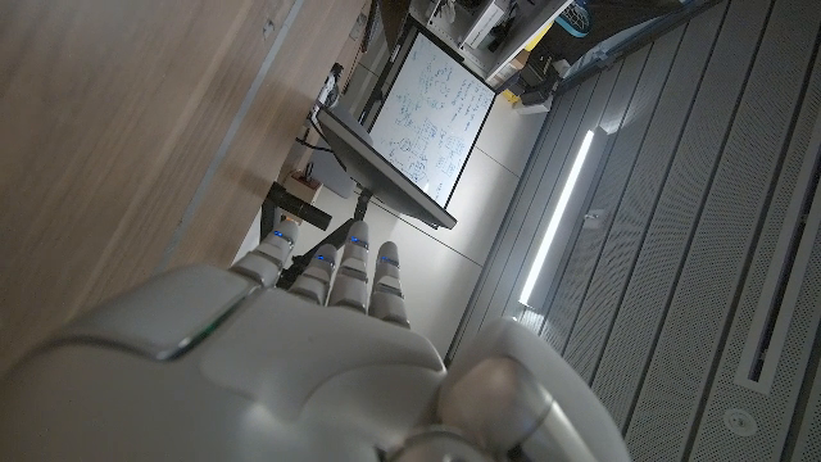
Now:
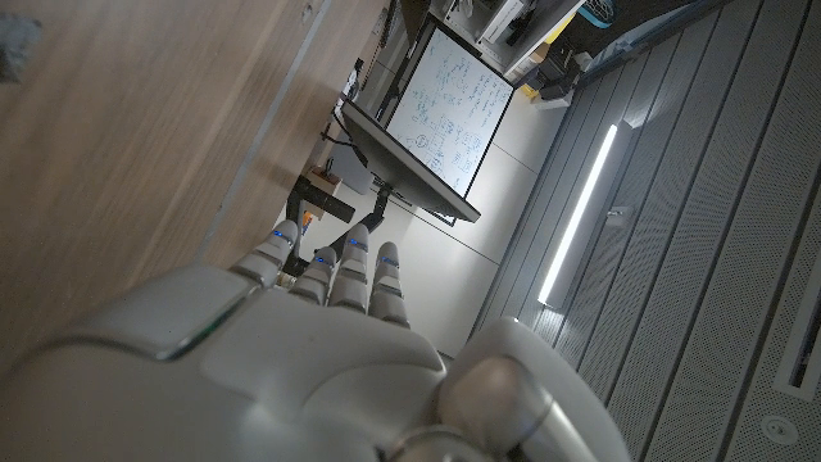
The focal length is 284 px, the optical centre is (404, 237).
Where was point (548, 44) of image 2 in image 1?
[528, 51]
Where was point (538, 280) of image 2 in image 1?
[519, 282]
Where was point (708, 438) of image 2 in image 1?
[677, 432]
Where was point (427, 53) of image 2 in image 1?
[411, 57]
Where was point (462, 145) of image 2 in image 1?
[445, 149]
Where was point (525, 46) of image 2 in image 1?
[506, 53]
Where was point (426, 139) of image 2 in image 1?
[409, 142]
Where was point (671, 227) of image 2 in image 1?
[643, 230]
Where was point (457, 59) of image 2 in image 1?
[440, 64]
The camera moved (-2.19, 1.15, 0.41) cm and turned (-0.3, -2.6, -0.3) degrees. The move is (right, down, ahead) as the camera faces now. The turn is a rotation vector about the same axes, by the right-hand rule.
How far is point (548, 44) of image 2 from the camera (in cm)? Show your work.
Match in image 1: (528, 51)
Lens distortion: small, but non-square pixels can throw off triangulation
Depth ≈ 204.0 cm
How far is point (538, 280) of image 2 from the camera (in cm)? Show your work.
Match in image 1: (519, 282)
Lens distortion: small
Corrected for the turn = (519, 282) rotated by (0.3, 2.6, 0.3) degrees = (534, 282)
Parallax in x = 534 - 538 = -4 px, too small to triangulate
Depth ≈ 209.3 cm
